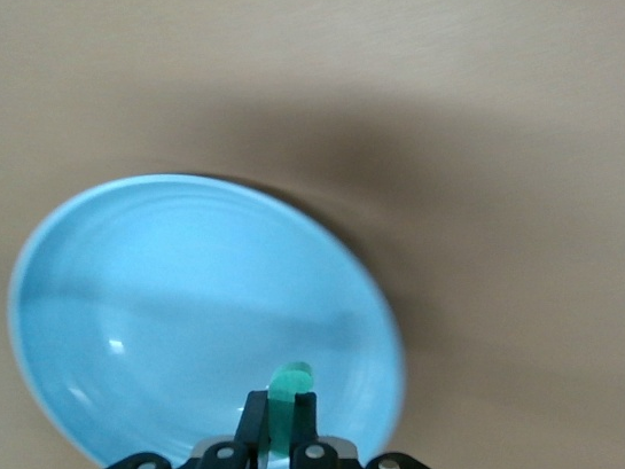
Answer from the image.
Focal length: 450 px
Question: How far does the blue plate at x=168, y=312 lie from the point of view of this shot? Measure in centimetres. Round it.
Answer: The camera is 23 cm from the blue plate at x=168, y=312.

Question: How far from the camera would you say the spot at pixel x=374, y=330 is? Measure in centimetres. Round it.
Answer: Approximately 20 cm.

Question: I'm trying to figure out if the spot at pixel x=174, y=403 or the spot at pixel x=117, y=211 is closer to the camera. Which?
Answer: Going with the spot at pixel x=117, y=211.

